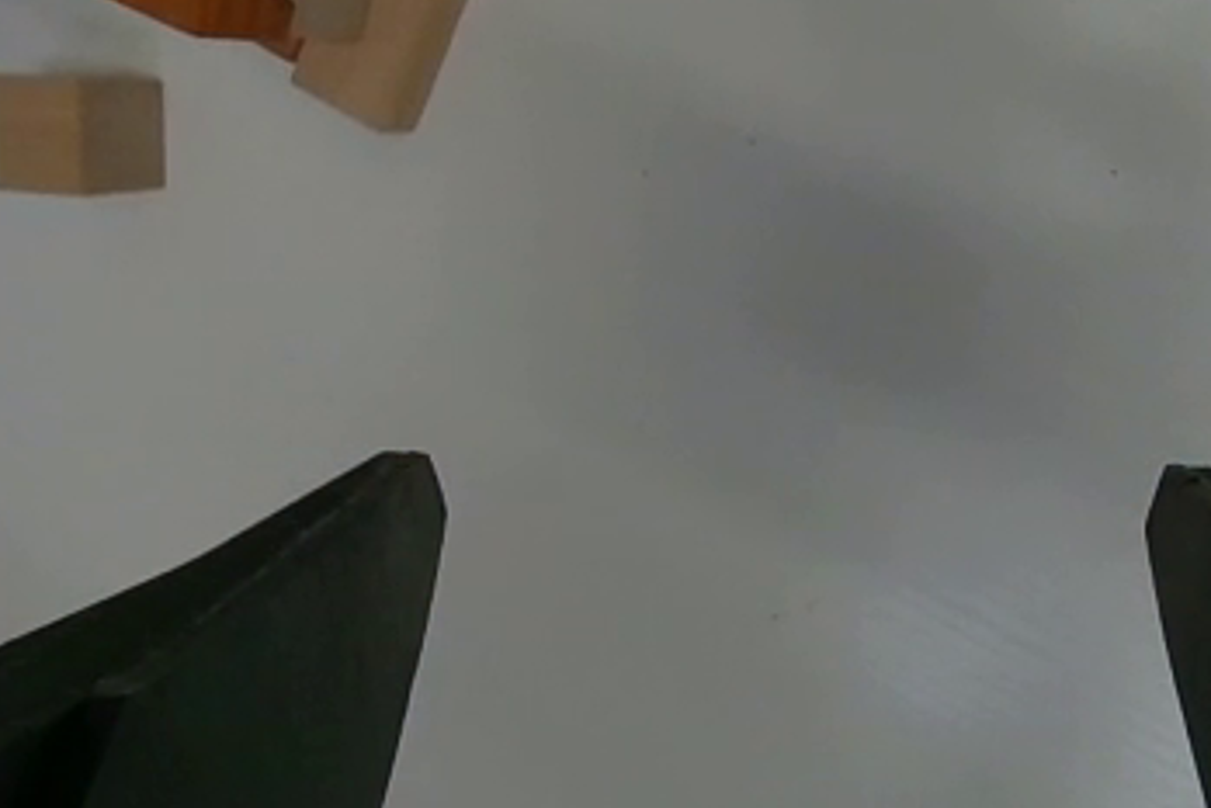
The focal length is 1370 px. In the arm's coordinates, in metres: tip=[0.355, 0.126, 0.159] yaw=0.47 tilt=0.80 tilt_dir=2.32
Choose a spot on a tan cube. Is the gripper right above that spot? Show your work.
Tan cube: pixel (71, 133)
Where the gripper would land: (992, 320)
Error right in the picture ≈ -0.226 m
Error up in the picture ≈ 0.044 m
Picture right, in the arm's axes = (cos(yaw), sin(yaw)) = (cos(0.47), sin(0.47)) = (0.892, 0.453)
Picture up, in the arm's axes = (-sin(yaw), cos(yaw)) = (-0.453, 0.892)
Move = error right × picture right + error up × picture up = -0.226 × (0.892, 0.453) + 0.044 × (-0.453, 0.892) = (-0.222, -0.063) m
New position = tip + move = (0.355, 0.126) + (-0.222, -0.063) = (0.133, 0.063) m
Distance to move = √((-0.222)² + (-0.063)²) = 0.231 m
Lined up (within 0.02 m)? 0.231 ≥ 0.02, so no
